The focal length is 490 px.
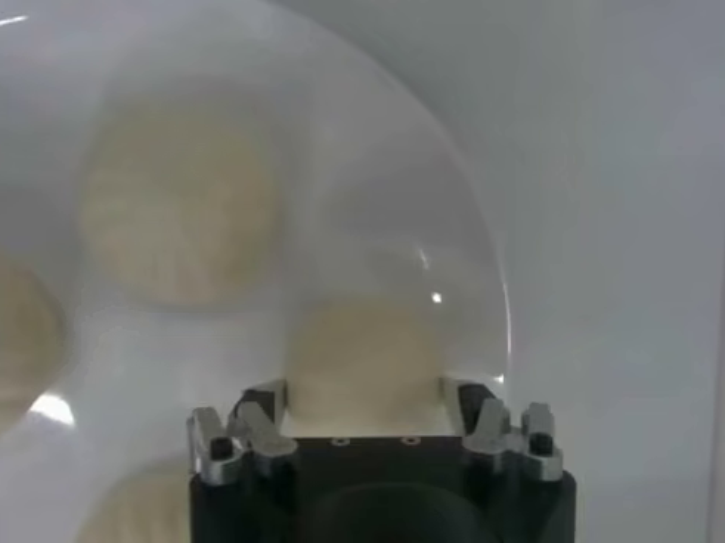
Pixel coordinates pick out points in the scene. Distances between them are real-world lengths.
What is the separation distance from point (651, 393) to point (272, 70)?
28.5 centimetres

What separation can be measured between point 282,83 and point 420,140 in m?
0.069

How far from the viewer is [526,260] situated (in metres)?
0.268

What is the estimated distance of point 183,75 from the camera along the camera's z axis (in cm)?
21.0

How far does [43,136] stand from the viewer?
0.192 metres

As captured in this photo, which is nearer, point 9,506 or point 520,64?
point 9,506

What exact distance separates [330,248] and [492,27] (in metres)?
0.141

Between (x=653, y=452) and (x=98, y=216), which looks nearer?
(x=98, y=216)

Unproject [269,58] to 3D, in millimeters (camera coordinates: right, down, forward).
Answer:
(-40, -90, 207)

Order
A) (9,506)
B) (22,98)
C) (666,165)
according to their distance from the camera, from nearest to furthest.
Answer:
(22,98)
(9,506)
(666,165)

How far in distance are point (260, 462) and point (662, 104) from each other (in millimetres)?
293

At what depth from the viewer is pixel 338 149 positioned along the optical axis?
22.6 centimetres

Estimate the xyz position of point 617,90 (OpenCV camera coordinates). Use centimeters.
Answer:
(14.3, -10.1, 28.0)

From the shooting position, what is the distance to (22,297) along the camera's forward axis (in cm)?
22.2

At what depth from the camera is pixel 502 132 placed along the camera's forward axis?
259 mm

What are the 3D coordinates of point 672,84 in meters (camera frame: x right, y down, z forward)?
(0.180, -0.108, 0.291)

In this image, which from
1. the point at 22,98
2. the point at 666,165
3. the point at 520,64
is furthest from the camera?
the point at 666,165

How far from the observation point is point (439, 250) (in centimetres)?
26.0

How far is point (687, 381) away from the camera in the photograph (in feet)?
1.024

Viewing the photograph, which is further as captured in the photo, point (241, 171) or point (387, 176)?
point (387, 176)

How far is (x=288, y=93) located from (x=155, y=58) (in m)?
0.055

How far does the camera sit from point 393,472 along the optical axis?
0.148m

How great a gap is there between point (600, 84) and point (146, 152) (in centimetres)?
24.2
